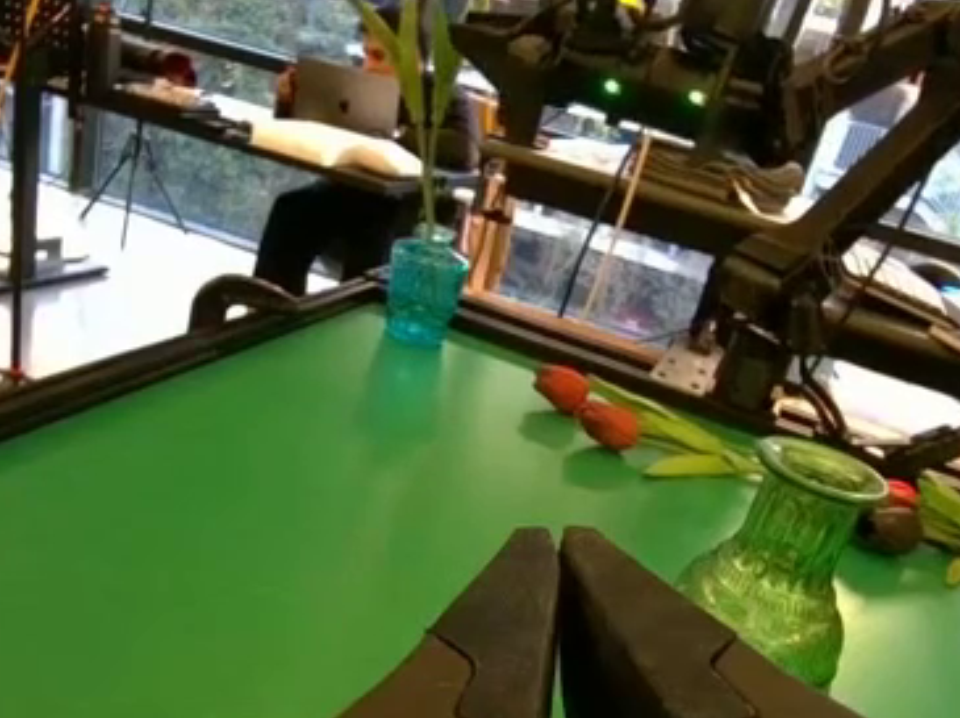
1. what correction lines the end effector up with the green vase @ 764,582? horizontal and vertical
Give it in m. Tell me briefly.
Move 0.10 metres to the right and 0.12 metres down to align with the green vase @ 764,582.
2. For this image, determine the depth of the green vase @ 764,582. Give it in m. Tell me briefly.
That's 0.34 metres.
